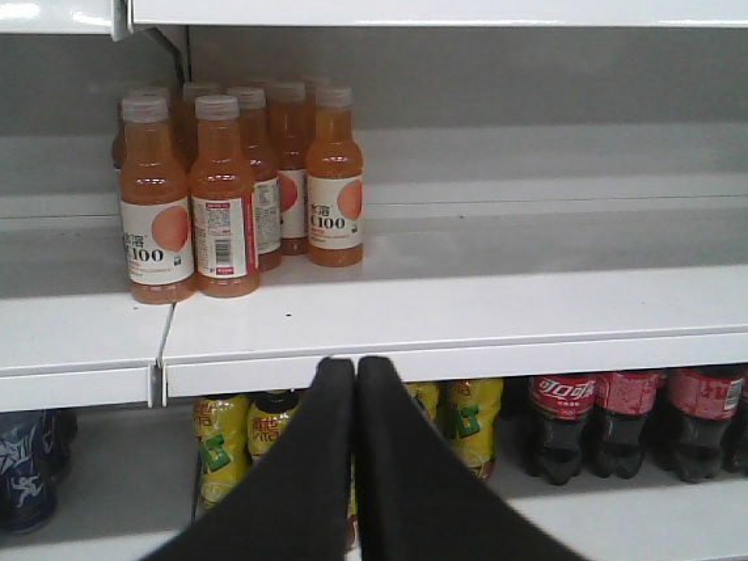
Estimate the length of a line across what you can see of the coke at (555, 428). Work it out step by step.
True size ≈ 6.2 cm
Edge pixels: (529, 426), (581, 430)
Size in pixels = √((581 - 529)² + (430 - 426)²) = 52 px
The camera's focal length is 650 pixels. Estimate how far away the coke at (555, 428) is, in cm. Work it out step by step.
Distance from the camera = focal length · true size / size in pixels = 650 · 6.2 / 52 = 77.5 cm
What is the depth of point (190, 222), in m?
0.639
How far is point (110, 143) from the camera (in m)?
0.817
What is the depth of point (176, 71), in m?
0.794
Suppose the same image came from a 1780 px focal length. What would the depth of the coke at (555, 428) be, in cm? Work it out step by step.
Distance from the camera = focal length · true size / size in pixels = 1780 · 6.2 / 52 = 212.2 cm
